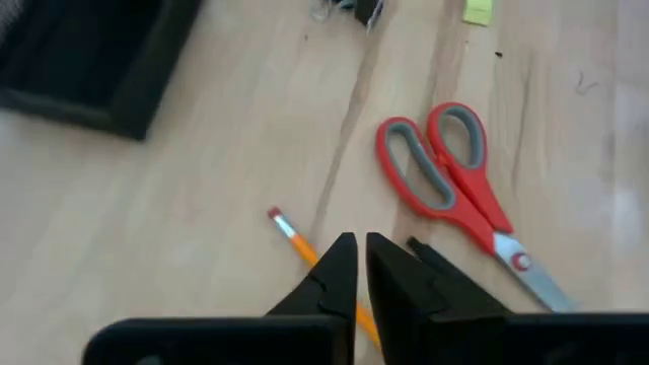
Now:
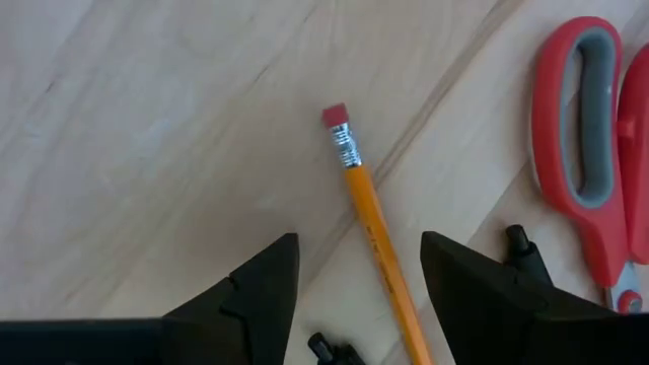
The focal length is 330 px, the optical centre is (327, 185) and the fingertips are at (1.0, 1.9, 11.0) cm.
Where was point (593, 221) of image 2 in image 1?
[453, 216]
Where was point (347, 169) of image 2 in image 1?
[290, 239]
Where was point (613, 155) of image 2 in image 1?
[441, 176]
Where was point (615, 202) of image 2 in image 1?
[462, 201]
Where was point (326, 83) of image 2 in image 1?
[263, 198]
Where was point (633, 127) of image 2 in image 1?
[443, 157]
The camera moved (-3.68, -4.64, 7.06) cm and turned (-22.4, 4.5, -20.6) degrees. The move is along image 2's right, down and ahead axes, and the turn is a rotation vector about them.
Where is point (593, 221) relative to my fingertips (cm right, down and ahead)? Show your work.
Same point in image 1: (453, 216)
Lens distortion: small
With the camera's turn undone = (453, 216) rotated by (22.4, -4.5, 20.6) degrees = (430, 126)
Parallax in x = 430 - 593 = -163 px
Pixels from centre = 430 - 327 = 103 px
Depth = (focal length · move right - pixels from centre · move ahead) / parallax = (330 · (-3.68) - 103 · 7.06) / (-163) = (-1214.4 - 727.18) / (-163) = -1941.58 / (-163) = 11.9 cm
Right of the camera ≈ 9.8 cm
Down from the camera ≈ 1.3 cm
From the fingertips = (right, down, depth) - fingertips = (9.8, 1.3, 11.9) - (1.0, 1.9, 11.0) = (8.8, -0.6, 0.9) cm
Between the fingers? no
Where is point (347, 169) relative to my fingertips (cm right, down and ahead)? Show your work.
Same point in image 1: (290, 239)
Lens distortion: small
With the camera's turn undone = (290, 239) rotated by (22.4, -4.5, 20.6) degrees = (269, 89)
Parallax in y = 89 - 169 = -80 px
Pixels from centre = 89 - 185 = -96 px
Depth = (focal length · move down - pixels from centre · move ahead) / parallax = (330 · (-4.64) - (-96) · 7.06) / (-80) = (-1531.2 - (-677.76)) / (-80) = -853.44 / (-80) = 10.7 cm
Right of the camera = (x - centre x) · depth / focal length = (347 - 327) · 10.7 / 330 = 0.6 cm
Down from the camera = (y - centre y) · depth / focal length = (169 - 185) · 10.7 / 330 = -0.5 cm
From the fingertips = (right, down, depth) - fingertips = (0.6, -0.5, 10.7) - (1.0, 1.9, 11.0) = (-0.4, -2.4, -0.3) cm
Between the fingers? no
